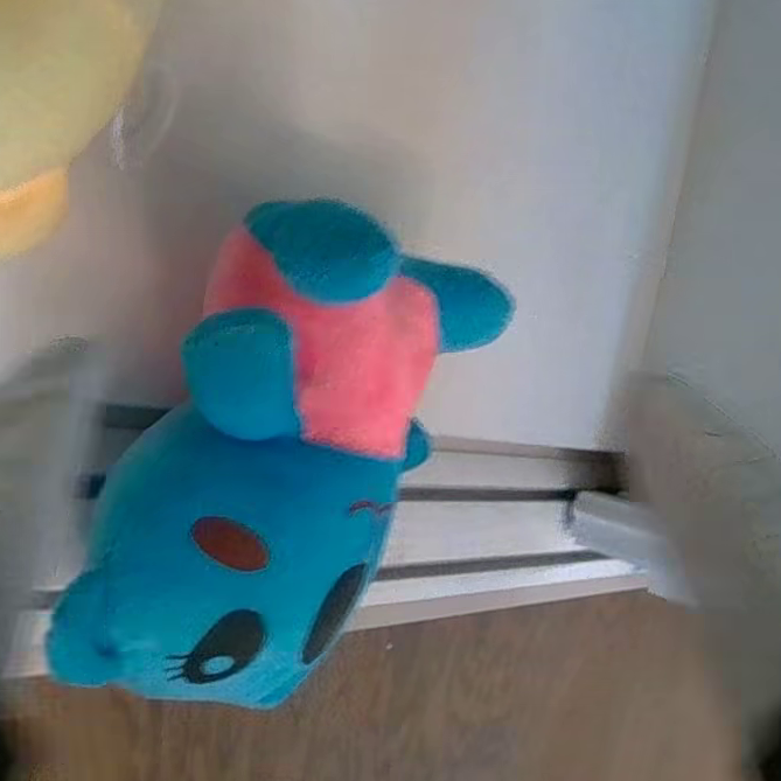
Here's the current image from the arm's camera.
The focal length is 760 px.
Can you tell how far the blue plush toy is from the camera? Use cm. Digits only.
22.7

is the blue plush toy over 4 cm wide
Yes

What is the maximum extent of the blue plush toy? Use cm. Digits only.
15.3

